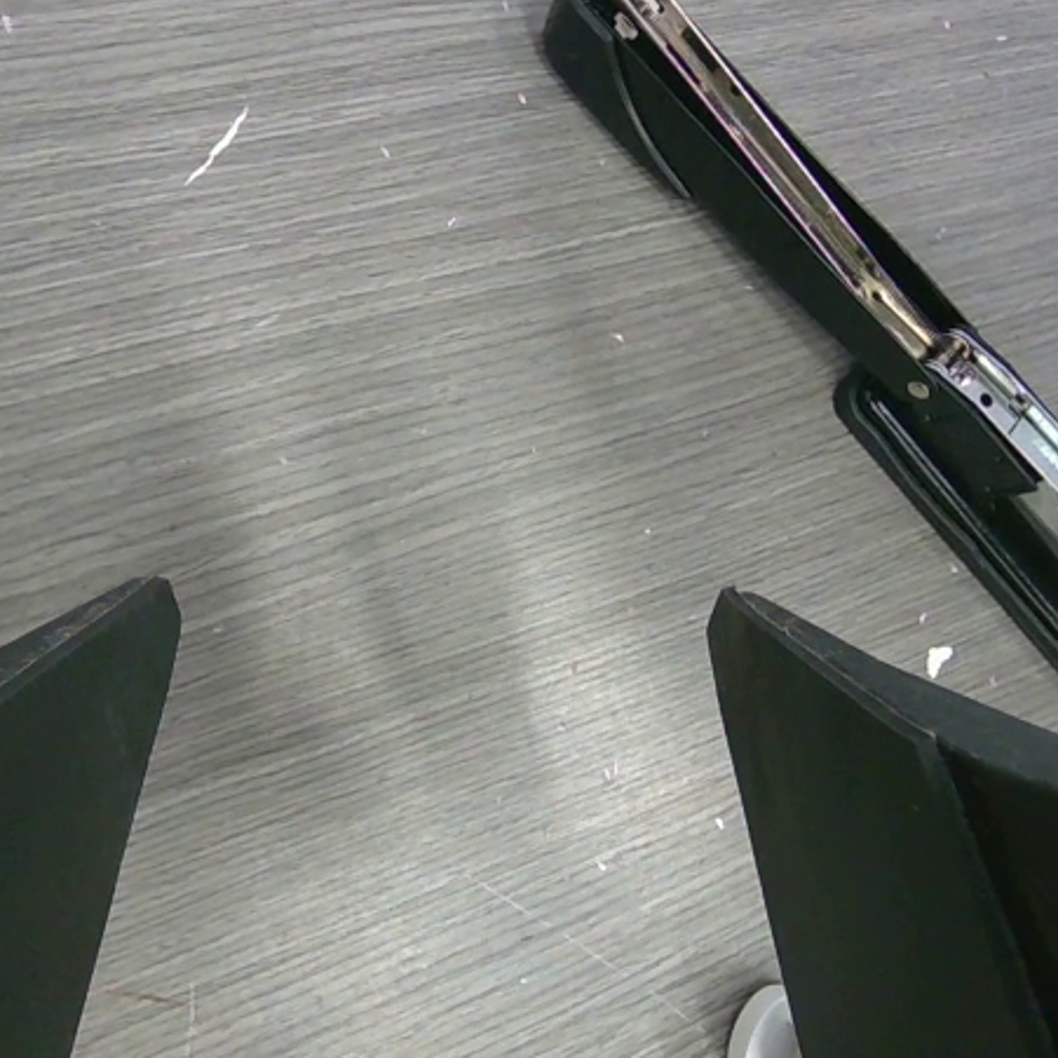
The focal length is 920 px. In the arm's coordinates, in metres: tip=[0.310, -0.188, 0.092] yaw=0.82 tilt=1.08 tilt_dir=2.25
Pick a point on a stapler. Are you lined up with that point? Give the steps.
Stapler: pixel (946, 414)
Where the gripper would land, going straight down: (362, 623)
Gap right in the image ≈ 0.151 m
Gap up in the image ≈ 0.057 m
Image right, in the arm's axes = (cos(yaw), sin(yaw)) = (cos(0.82), sin(0.82)) = (0.682, 0.731)
Image up, in the arm's axes = (-sin(yaw), cos(yaw)) = (-0.731, 0.682)
Move = gap right × image right + gap up × image up = 0.151 × (0.682, 0.731) + 0.057 × (-0.731, 0.682) = (0.061, 0.149) m
Goal = tip + move = (0.310, -0.188) + (0.061, 0.149) = (0.371, -0.039) m
Length of the move = √(0.061² + 0.149²) = 0.161 m
Lined up (within 0.02 m)? 0.161 ≥ 0.02, so no
